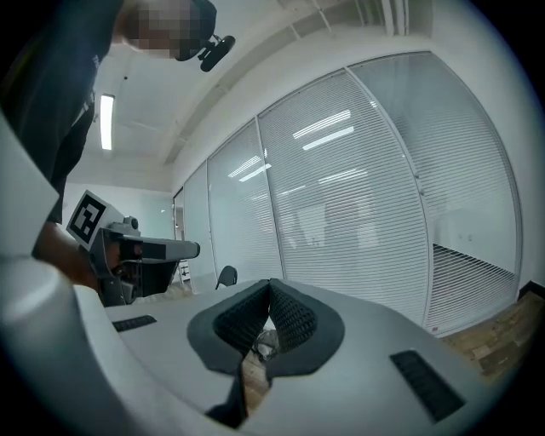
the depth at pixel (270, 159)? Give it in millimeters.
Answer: 1282 millimeters
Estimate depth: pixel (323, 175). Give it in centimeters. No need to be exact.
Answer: 98 centimeters
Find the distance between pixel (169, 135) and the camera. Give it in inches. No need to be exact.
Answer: 93 inches
